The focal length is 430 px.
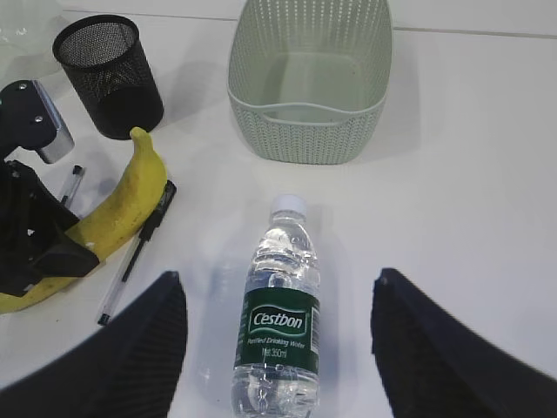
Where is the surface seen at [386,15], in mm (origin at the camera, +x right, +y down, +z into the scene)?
(113, -189, 457)

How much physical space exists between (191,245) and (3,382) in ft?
0.595

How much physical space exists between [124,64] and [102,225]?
0.514 feet

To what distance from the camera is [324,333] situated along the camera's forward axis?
35.2cm

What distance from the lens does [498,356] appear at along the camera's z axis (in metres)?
0.076

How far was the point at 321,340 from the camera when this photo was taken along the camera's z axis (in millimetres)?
349

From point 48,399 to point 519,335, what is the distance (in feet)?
1.206

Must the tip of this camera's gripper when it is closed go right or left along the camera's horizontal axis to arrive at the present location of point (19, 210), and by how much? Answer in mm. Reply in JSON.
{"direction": "left", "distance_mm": 180}

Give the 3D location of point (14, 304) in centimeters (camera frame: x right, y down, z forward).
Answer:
(-21.4, 8.9, 34.6)

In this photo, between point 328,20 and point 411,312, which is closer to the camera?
point 411,312

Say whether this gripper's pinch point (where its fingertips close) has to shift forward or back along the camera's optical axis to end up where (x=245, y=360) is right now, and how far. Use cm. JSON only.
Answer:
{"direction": "forward", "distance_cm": 17.2}

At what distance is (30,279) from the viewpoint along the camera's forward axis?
1.008 feet

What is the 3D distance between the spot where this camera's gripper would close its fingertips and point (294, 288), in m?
0.201

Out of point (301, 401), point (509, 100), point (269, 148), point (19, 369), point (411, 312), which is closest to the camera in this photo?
point (411, 312)

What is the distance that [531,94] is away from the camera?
19.26 inches

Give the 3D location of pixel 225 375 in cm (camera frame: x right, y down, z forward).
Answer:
(-4.3, 14.3, 33.7)

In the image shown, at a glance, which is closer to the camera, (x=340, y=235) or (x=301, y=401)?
(x=301, y=401)

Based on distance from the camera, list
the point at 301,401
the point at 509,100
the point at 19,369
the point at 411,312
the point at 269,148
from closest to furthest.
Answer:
the point at 411,312, the point at 301,401, the point at 19,369, the point at 269,148, the point at 509,100

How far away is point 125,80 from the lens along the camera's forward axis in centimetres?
42.8

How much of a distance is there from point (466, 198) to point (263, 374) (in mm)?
260

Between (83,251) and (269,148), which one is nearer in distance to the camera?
(83,251)

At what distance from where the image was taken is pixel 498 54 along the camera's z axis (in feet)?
1.740

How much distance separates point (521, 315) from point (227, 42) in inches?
18.13

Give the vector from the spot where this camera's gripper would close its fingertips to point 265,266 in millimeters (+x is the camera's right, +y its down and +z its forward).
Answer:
(-10, 32, 210)

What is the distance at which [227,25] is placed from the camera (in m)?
0.593

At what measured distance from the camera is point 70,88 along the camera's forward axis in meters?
0.533

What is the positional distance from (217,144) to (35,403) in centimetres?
42.0
